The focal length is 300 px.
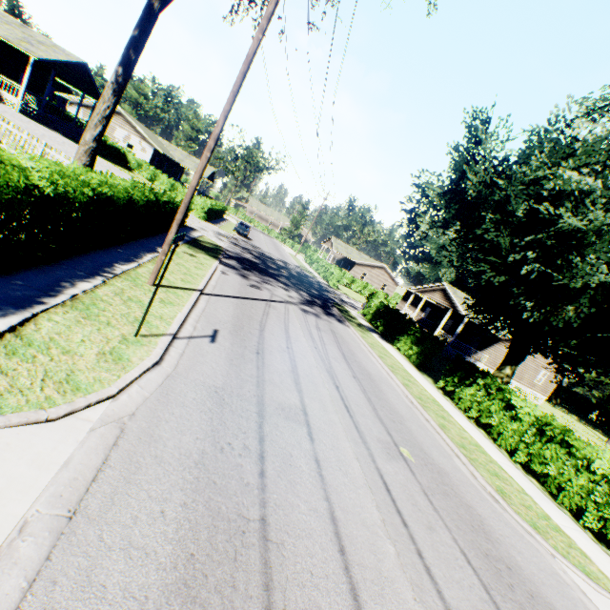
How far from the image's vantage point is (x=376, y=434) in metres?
7.84

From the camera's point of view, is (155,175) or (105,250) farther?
(155,175)

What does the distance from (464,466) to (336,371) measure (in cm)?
459

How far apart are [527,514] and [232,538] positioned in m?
8.17

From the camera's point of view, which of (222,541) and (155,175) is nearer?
(222,541)

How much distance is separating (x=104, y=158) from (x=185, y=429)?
36531 millimetres

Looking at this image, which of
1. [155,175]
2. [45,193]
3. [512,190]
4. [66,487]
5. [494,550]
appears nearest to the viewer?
[66,487]

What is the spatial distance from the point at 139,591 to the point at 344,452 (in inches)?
170

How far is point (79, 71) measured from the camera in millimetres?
28062

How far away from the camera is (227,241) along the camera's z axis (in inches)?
1066

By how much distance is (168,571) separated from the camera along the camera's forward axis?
295 cm

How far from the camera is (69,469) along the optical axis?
334 centimetres

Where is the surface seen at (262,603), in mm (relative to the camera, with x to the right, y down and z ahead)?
(-432, 3042, 3105)

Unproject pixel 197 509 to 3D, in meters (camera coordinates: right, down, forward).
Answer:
(-1.29, 2.45, 3.66)

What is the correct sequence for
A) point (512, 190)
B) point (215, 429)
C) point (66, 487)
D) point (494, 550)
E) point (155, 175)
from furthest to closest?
point (155, 175), point (512, 190), point (494, 550), point (215, 429), point (66, 487)

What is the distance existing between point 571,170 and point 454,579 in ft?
42.3

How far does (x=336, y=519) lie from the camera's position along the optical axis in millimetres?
4590

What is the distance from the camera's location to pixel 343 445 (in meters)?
6.55

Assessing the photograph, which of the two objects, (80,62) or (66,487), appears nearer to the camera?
(66,487)

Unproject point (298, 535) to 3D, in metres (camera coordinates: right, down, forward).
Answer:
(-0.08, 3.04, 4.03)

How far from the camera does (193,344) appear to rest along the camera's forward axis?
7.31m

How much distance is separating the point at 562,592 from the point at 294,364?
284 inches

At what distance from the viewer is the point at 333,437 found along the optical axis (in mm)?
6656
